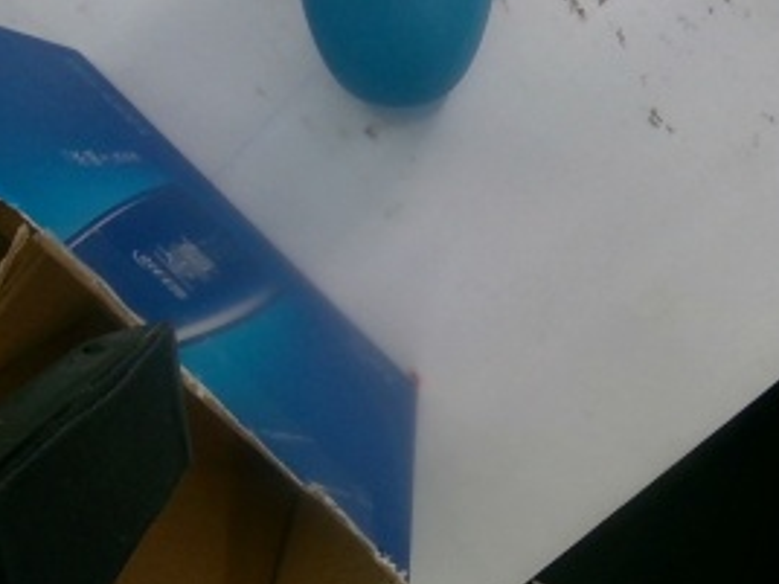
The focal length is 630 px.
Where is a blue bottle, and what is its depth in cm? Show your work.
Location: (393, 18)
Opposite edges: (309, 27), (483, 27)
Size in pixels = 483 - 309 = 174 px
Real size: about 7.5 cm
Depth = focal length * real size / size in pixels = 630 * 7.5 / 174 = 27.2 cm
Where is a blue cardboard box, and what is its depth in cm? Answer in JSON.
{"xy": [251, 329], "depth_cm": 23.3}
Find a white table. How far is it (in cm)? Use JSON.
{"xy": [687, 225], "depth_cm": 33.6}
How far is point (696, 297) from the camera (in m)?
0.35
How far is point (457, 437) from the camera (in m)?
0.36
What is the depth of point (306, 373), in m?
0.24
